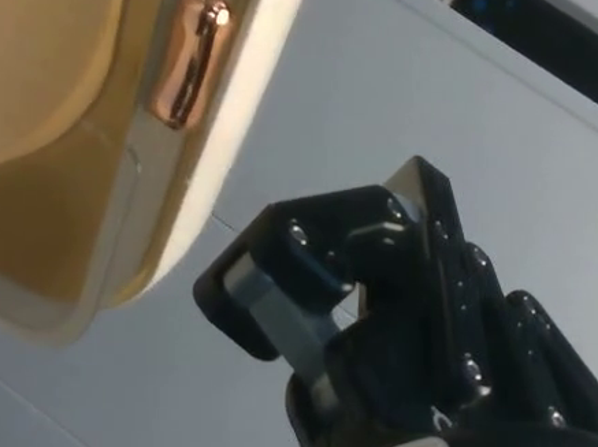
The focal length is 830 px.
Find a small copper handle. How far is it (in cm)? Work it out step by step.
Location: (200, 25)
Edge pixels: (169, 49), (216, 62)
Size in the image = sqrt((216 - 169)**2 + (62 - 49)**2) = 49 px
Real size ~ 1.7 cm
Depth = focal length * real size / size in the image = 830 * 1.7 / 49 = 28.8 cm
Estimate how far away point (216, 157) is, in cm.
31.9
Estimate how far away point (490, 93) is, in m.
1.265
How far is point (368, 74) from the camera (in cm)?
126.0
